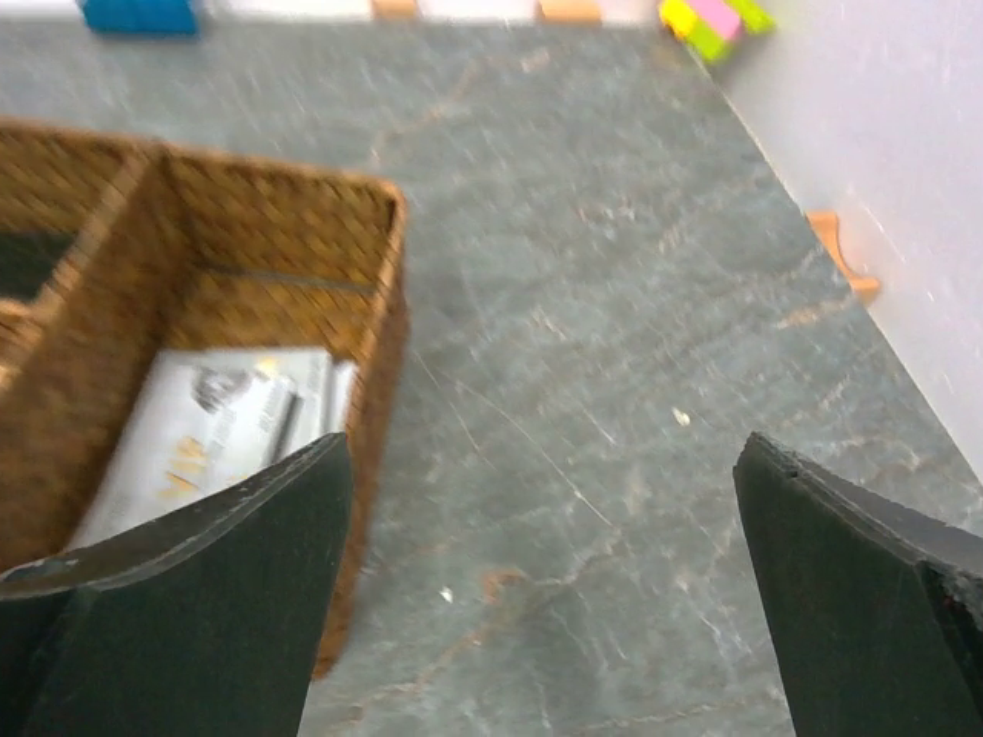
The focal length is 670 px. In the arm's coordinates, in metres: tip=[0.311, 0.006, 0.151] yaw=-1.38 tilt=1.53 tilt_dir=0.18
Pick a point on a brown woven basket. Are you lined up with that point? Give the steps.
Brown woven basket: pixel (235, 252)
Going straight down, the gripper lands at: (491, 624)
Error right in the picture ≈ -0.136 m
Error up in the picture ≈ 0.166 m
Picture right, in the arm's axes = (cos(yaw), sin(yaw)) = (cos(-1.38), sin(-1.38)) = (0.190, -0.982)
Picture up, in the arm's axes = (-sin(yaw), cos(yaw)) = (0.982, 0.190)
Move = error right * picture right + error up * picture up = -0.136 * (0.190, -0.982) + 0.166 * (0.982, 0.190) = (0.137, 0.165) m
Target = tip + move = (0.311, 0.006) + (0.137, 0.165) = (0.448, 0.171) m
Length of the move = sqrt(0.137^2 + 0.165^2) = 0.214 m
Lined up (within 0.02 m)? 0.214 >= 0.02, so no
